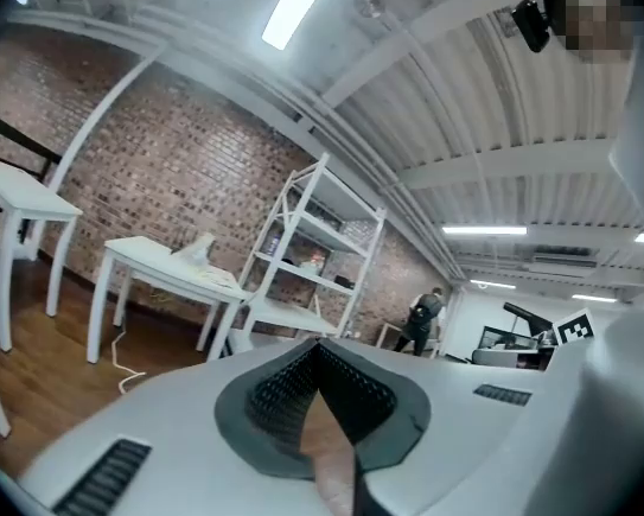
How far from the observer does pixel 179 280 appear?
0.772m

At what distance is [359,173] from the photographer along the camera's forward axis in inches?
97.87

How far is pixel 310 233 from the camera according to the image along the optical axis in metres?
1.944

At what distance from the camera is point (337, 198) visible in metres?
1.770

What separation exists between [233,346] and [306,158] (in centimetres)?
213.9

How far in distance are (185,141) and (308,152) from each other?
1366 millimetres

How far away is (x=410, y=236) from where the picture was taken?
11.278 feet

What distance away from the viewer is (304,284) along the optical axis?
2.181 meters

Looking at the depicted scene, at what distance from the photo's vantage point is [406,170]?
93.09 inches

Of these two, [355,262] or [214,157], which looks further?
[355,262]

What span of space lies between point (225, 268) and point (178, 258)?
792 mm

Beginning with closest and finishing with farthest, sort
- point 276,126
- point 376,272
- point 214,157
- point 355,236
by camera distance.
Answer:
point 214,157
point 276,126
point 355,236
point 376,272

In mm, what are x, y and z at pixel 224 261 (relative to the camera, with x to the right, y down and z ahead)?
(-957, 44, 1646)

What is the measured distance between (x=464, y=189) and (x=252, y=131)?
9.707 feet

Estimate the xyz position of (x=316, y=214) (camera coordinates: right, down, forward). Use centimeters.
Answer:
(-7.2, -53.5, 214.6)

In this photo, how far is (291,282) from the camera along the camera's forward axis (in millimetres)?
2076

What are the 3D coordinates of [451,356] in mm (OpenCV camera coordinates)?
(4013, 3124, 4586)

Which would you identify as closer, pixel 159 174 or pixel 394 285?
pixel 159 174

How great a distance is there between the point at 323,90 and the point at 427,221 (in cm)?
249.7

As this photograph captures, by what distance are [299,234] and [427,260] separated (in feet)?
11.599

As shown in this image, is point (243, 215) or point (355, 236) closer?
point (243, 215)

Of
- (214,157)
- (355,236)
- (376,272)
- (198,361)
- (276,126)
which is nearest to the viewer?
(198,361)

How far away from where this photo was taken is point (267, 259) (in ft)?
4.573
